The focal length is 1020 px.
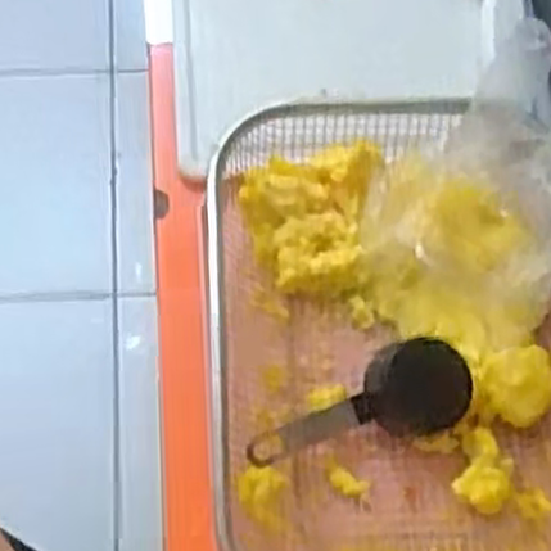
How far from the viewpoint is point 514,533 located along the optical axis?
1.858 feet

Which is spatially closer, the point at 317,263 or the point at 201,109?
the point at 317,263

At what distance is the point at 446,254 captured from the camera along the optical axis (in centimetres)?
58.5

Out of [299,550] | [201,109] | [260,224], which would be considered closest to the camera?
[299,550]

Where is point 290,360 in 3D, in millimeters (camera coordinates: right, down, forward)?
(9, 50, 612)

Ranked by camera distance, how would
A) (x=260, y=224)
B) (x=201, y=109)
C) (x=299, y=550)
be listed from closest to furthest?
1. (x=299, y=550)
2. (x=260, y=224)
3. (x=201, y=109)

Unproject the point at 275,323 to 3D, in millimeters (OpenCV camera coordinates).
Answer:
(0, 28, 614)

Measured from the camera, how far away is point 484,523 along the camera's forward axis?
570 mm

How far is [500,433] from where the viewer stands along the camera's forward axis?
1.933ft

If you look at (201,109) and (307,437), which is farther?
(201,109)

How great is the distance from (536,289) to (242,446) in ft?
0.596

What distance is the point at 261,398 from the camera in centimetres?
59.9

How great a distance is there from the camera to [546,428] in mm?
582

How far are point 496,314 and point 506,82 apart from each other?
0.137 meters

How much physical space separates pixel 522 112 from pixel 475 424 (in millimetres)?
182

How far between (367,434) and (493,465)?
0.071 metres

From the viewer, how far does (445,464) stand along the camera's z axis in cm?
58.4

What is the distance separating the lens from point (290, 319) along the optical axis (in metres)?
0.615

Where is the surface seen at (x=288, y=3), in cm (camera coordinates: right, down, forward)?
(0.9, -19.5, 72.8)

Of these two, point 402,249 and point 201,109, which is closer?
point 402,249

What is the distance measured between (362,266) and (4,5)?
4.888 feet

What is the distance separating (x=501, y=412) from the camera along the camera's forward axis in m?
0.587

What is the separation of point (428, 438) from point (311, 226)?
0.142m
